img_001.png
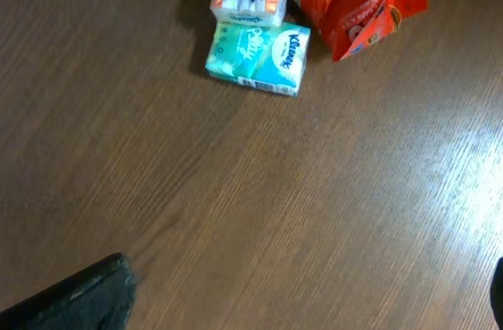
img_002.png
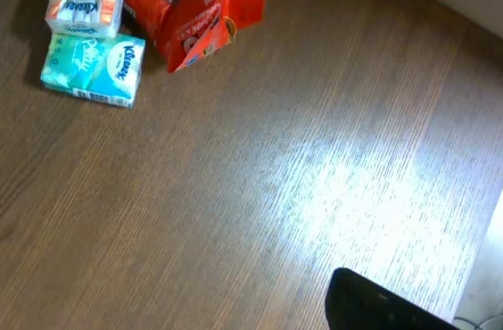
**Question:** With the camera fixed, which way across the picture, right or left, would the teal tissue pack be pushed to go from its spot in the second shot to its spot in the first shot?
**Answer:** Right

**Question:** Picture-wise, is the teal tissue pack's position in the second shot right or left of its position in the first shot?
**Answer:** Left

